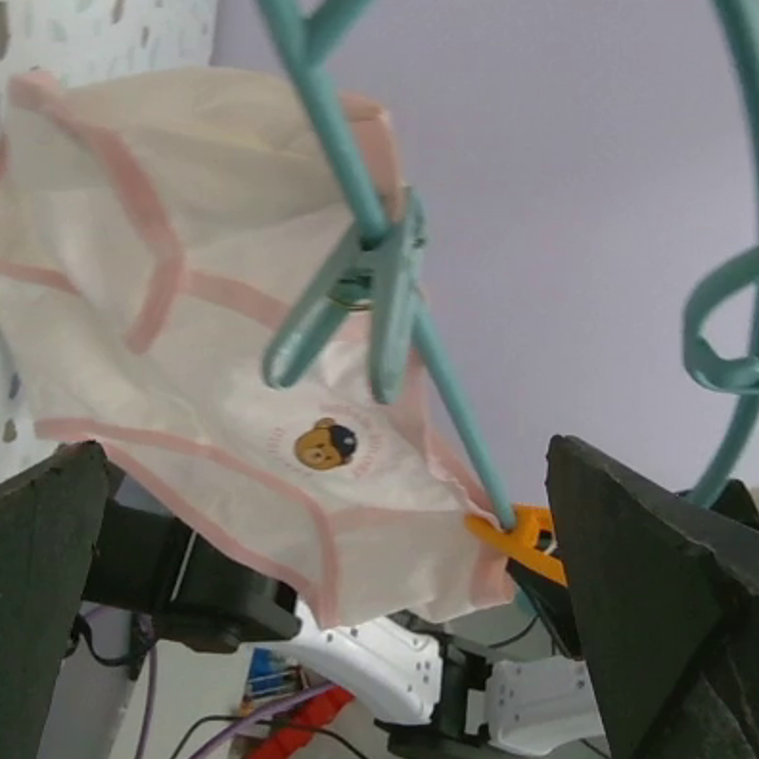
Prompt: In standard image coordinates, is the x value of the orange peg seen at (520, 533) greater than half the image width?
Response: yes

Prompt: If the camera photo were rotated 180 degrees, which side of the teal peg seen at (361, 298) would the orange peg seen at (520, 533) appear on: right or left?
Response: left

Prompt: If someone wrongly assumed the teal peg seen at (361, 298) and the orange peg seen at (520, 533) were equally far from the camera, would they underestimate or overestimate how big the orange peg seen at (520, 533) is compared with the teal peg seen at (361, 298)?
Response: underestimate

